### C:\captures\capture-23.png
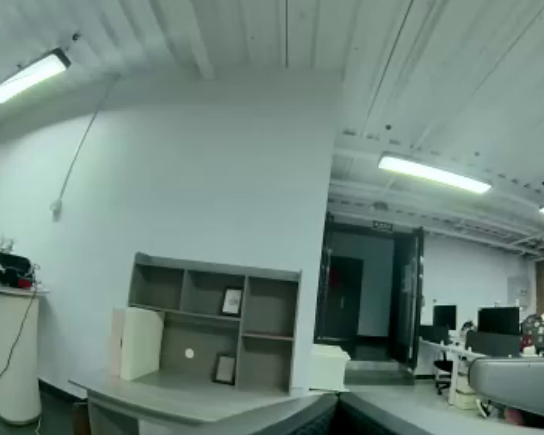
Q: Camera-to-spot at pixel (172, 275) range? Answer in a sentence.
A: It's roughly 1.24 m from the lens.
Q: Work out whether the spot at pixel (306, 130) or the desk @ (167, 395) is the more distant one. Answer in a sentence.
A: That's the spot at pixel (306, 130).
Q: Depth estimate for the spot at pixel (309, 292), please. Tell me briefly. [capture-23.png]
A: About 1.14 m from the camera.
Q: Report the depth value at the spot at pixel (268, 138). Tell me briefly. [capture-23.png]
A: Maybe 1.49 m.
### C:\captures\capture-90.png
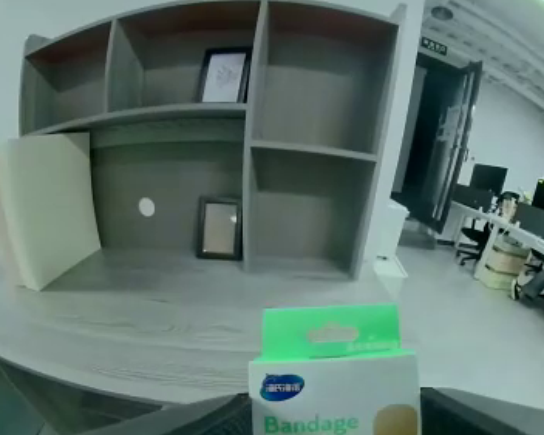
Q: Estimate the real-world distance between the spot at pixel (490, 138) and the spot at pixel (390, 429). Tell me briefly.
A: ~4.14 m
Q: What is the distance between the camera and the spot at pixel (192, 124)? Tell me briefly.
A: Close to 0.56 m.
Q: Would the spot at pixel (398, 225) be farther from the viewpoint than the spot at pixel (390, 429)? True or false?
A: true
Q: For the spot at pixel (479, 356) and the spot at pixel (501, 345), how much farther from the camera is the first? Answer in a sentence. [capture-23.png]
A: Depth difference is 0.22 m.
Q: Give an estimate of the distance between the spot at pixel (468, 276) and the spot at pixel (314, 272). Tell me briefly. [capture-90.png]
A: Looks like 2.72 m.
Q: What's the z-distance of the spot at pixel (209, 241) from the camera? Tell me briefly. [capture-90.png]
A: 0.61 m from the camera.
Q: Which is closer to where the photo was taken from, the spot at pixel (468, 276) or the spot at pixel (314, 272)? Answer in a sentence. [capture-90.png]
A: The spot at pixel (314, 272) is nearer.
